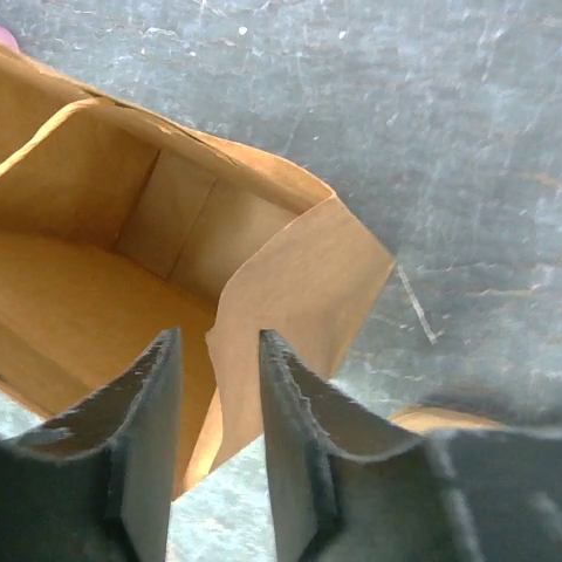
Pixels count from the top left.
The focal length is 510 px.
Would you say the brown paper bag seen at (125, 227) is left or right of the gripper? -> left
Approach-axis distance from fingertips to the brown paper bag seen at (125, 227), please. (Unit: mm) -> approximately 285 mm
